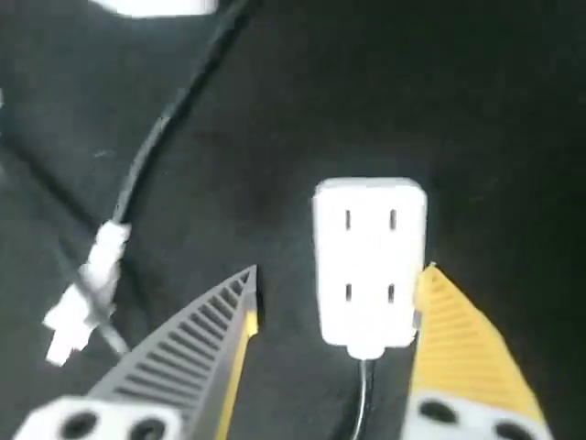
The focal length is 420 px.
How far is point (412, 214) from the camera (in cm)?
11.0
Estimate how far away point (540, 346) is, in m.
0.14
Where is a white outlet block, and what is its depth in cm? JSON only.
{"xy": [369, 262], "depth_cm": 11.8}
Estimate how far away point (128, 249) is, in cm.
14.9
